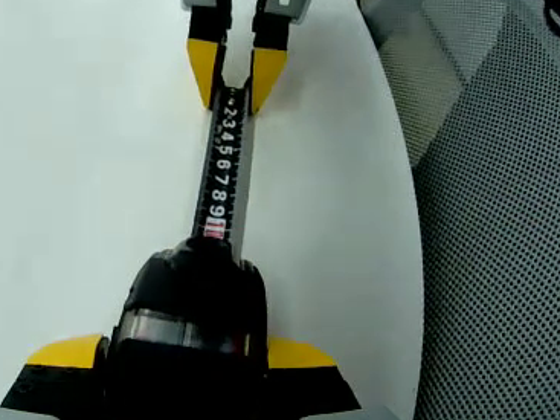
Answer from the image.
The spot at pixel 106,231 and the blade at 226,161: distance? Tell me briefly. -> distance from the spot at pixel 106,231 to the blade at 226,161 is roughly 8.7 cm
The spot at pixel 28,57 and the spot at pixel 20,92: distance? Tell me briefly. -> distance from the spot at pixel 28,57 to the spot at pixel 20,92 is roughly 5.5 cm
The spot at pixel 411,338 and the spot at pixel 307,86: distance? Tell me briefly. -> distance from the spot at pixel 411,338 to the spot at pixel 307,86 is roughly 20.3 cm
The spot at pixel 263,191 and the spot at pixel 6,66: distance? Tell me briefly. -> distance from the spot at pixel 263,191 to the spot at pixel 6,66 is roughly 27.9 cm
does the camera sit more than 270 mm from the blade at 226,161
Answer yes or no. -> no
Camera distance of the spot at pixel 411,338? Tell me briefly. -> The spot at pixel 411,338 sits 18.6 cm from the camera.
